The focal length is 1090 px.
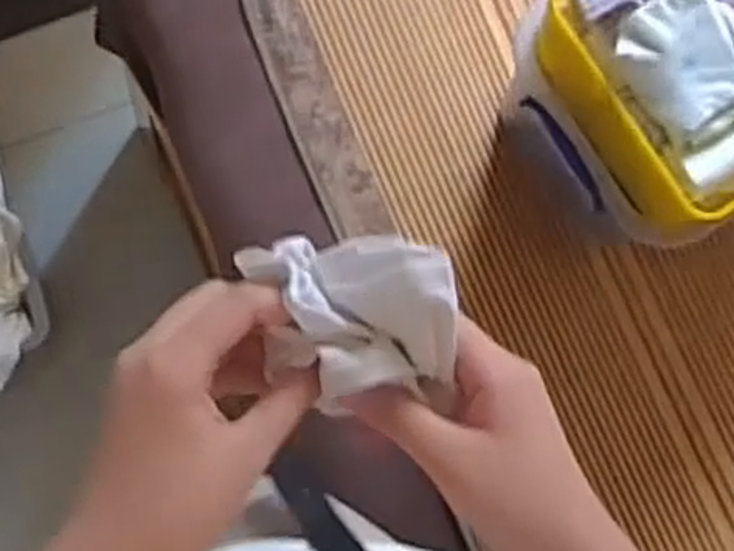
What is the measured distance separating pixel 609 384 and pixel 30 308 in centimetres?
57.5

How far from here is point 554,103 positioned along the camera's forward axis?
33.31 inches

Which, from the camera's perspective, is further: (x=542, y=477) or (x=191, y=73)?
(x=191, y=73)

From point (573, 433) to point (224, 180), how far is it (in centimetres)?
38.9

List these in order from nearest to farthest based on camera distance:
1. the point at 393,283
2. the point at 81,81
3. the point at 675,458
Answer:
the point at 393,283, the point at 675,458, the point at 81,81

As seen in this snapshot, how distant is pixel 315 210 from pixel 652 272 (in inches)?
12.41

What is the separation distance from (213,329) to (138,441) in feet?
0.174

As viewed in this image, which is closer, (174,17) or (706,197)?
(706,197)

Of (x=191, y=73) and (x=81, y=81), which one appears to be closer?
(x=191, y=73)

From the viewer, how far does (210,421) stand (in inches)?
16.92

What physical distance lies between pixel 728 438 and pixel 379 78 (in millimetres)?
454

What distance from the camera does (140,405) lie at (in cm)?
41.8

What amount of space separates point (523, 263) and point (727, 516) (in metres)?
0.287

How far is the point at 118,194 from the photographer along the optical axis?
1.477m

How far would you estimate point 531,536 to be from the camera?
438mm

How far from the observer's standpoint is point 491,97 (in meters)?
1.011

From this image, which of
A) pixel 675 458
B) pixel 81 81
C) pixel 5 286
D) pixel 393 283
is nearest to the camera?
pixel 393 283

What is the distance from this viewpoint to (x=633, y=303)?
0.999 m

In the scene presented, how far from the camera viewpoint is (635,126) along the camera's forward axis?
0.778 meters

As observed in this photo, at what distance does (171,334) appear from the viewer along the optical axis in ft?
1.434

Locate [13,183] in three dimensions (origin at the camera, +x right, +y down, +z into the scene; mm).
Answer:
(-485, -125, 1486)

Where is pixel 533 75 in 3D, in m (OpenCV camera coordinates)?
(0.129, -0.155, 0.857)

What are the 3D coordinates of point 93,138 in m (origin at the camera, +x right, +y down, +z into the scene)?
(-0.371, -0.185, 1.477)
